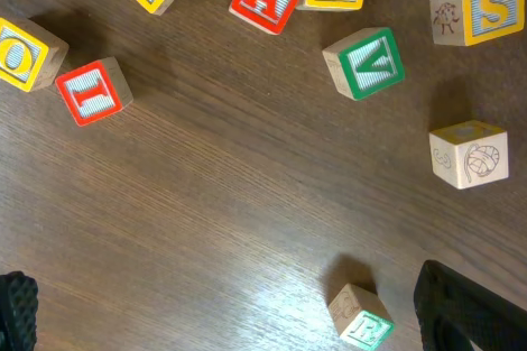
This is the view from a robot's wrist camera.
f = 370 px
Is the gripper's right side, from the camera's view, the side facing the green-sided wooden block at (362,58)? yes
Of the left or right border of the picture, which does the green-sided wooden block at (362,58) sit nearer to? right
Does the plain-faced cube at (357,311) come after or before the image centre in a right-to-left scan? before
